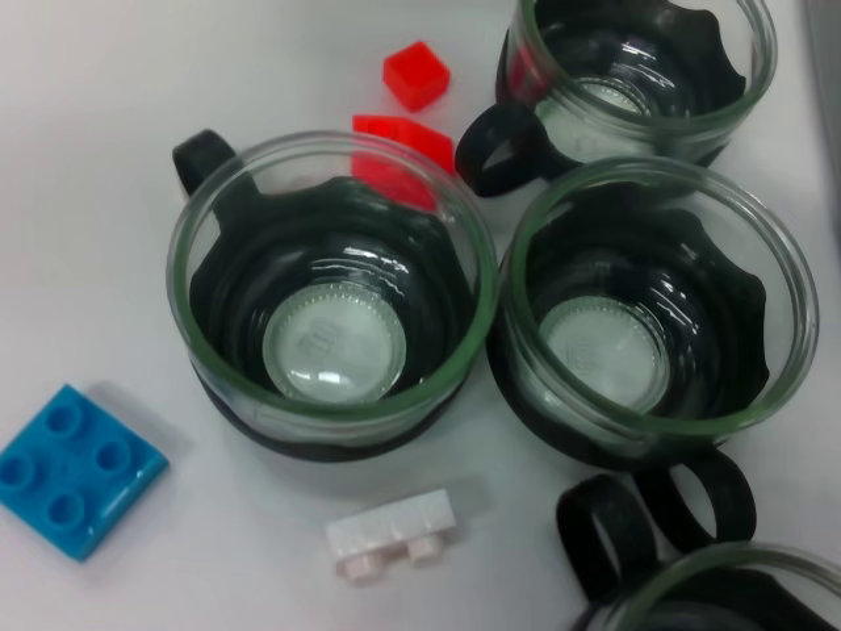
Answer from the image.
> For a two-finger grasp, how wide is the small red block located at (415, 75)?
18 mm
